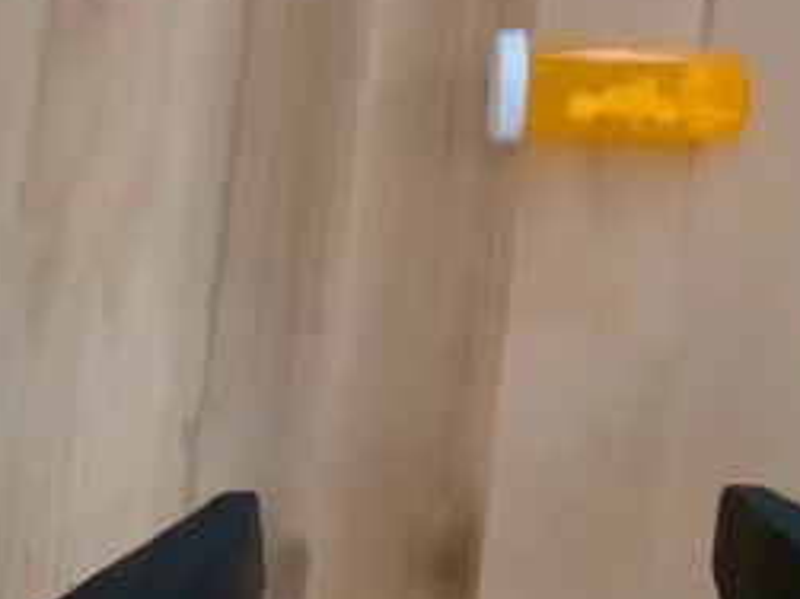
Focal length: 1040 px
The actual distance between the orange bottle located at (626, 97) and the white cap located at (514, 43) is close to 0.031 metres.
Taking its longest dimension, the orange bottle measures about 0.063 metres.
The real width of the orange bottle is roughly 0.023 metres.
Along the camera's viewing axis, the orange bottle is 0.256 metres out.
In camera coordinates, the white cap has a depth of 0.255 metres.
